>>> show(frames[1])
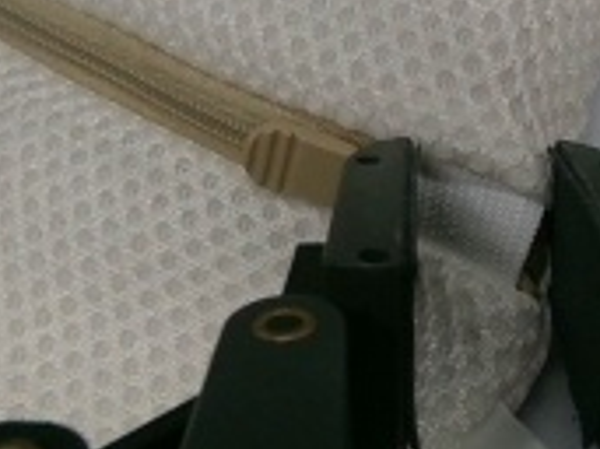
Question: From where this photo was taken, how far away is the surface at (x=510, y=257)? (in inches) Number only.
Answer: 3.7

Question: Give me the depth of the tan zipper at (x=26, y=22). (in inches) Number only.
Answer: 5.4

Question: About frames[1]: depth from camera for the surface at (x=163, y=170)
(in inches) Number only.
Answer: 4.6

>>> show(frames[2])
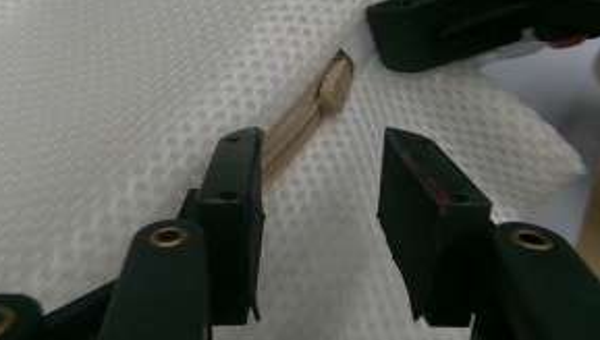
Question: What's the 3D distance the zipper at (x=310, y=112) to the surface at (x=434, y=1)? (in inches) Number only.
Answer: 2.0

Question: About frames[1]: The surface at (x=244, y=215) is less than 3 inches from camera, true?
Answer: no

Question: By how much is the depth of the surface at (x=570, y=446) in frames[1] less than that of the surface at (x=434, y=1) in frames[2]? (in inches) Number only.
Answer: 1.7

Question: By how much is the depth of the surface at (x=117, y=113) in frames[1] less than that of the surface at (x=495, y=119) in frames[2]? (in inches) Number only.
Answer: 1.3

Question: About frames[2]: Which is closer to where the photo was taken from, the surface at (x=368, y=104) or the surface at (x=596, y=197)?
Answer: surface at (x=368, y=104)

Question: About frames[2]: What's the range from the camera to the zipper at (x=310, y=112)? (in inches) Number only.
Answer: 5.4

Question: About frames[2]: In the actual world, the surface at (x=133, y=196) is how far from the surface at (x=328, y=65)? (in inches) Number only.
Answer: 2.9

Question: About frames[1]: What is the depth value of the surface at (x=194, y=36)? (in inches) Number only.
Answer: 4.7

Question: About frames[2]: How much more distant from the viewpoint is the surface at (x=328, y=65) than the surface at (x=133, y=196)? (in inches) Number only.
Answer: 1.7

